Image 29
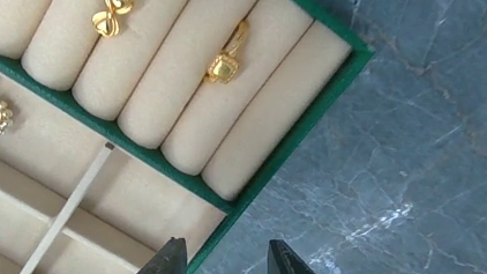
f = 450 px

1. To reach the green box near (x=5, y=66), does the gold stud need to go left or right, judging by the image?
left
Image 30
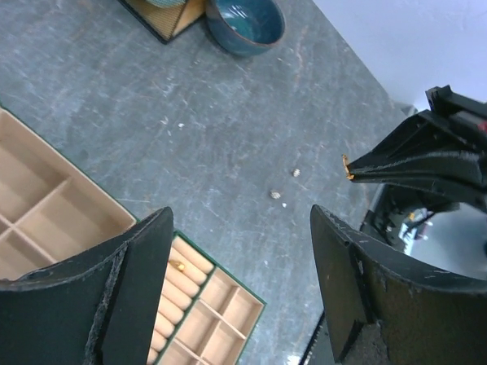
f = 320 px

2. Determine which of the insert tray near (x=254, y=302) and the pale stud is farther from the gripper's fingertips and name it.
the pale stud
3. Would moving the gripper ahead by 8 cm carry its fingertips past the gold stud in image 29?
yes
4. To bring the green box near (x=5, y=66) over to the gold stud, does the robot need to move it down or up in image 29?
up
